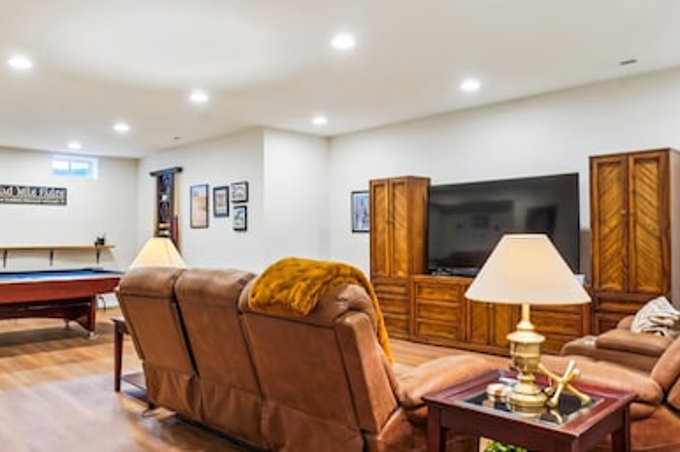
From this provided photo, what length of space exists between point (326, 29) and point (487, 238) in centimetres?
302

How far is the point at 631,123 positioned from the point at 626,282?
1489 millimetres

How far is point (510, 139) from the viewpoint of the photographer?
19.8 feet

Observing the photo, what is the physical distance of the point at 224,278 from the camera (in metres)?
2.66

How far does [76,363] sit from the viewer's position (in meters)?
4.86

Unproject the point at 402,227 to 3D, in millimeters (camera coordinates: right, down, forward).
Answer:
(684, 24, 6266)

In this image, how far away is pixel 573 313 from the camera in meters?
5.04

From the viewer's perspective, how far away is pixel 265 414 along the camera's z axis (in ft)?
8.86

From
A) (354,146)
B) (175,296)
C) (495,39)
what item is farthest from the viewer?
(354,146)

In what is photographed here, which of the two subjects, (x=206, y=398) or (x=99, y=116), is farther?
(x=99, y=116)

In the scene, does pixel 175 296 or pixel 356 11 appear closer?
pixel 175 296

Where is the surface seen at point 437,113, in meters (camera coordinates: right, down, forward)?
(1.12, -1.32, 6.55)

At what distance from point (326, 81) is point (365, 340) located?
3.42 m

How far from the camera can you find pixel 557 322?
5137mm

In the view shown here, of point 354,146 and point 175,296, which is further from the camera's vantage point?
point 354,146

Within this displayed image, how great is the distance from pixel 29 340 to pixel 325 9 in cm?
497

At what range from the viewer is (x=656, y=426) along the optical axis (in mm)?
2370

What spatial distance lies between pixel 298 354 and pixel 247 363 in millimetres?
469

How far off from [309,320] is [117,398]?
2.39m

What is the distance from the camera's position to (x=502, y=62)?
469 cm

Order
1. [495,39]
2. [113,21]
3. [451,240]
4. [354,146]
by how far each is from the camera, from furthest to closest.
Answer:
[354,146] > [451,240] > [495,39] > [113,21]

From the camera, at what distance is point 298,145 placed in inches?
291

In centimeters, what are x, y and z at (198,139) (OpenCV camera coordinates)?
(-212, -128, 791)
